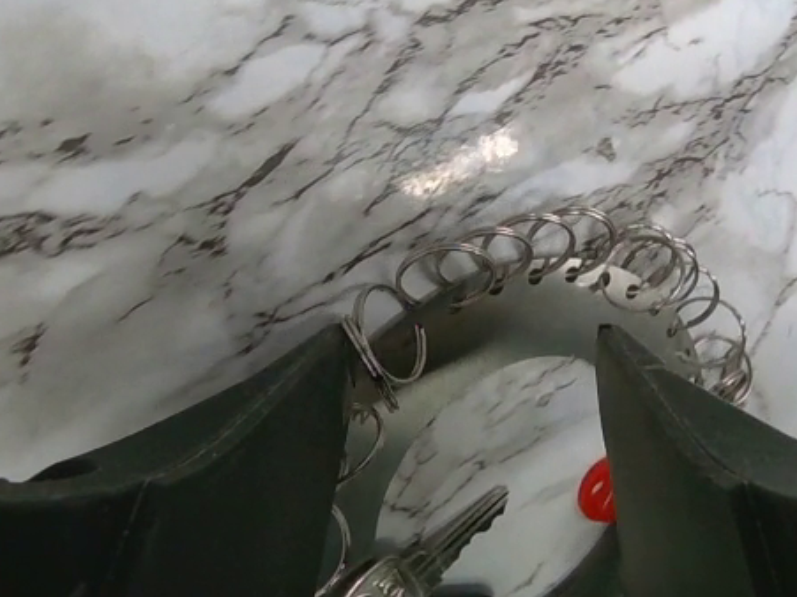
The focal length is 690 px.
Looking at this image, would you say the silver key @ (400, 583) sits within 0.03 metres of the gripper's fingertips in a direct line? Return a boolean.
false

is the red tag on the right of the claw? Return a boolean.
true

